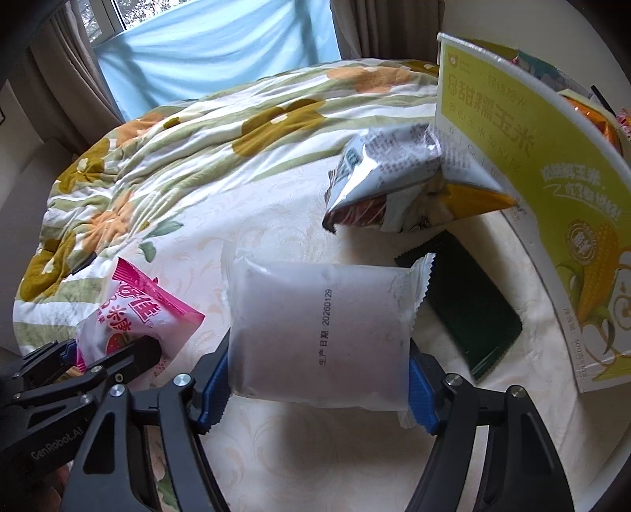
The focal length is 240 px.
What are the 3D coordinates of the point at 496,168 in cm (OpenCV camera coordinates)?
(13.4, -7.5, 13.2)

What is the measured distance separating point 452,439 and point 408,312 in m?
0.055

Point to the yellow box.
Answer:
(513, 158)

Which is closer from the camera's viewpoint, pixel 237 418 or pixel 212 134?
pixel 237 418

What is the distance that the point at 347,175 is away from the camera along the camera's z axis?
0.130 metres

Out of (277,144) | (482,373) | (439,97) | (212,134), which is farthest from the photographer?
(212,134)

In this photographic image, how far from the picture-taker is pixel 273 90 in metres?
0.647

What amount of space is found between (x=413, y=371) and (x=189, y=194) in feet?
1.975

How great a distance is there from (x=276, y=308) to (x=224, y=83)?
4.588 ft

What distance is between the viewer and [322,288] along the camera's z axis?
9.4 cm

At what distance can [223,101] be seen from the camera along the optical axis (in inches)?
27.02

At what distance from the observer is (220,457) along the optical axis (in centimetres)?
12.2

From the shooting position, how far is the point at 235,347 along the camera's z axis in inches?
3.62

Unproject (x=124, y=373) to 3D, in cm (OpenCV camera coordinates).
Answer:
(-10.2, 5.6, 8.9)

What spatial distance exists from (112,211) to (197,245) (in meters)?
0.727

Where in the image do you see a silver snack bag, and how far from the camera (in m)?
[394, 181], 0.119 m

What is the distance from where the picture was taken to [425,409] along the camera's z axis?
6.5 cm

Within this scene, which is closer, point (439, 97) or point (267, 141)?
point (439, 97)

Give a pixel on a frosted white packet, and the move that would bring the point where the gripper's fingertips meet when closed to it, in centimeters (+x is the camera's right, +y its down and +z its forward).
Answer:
[320, 327], offset (0.0, -1.4, -3.9)

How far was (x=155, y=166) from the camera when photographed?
605mm
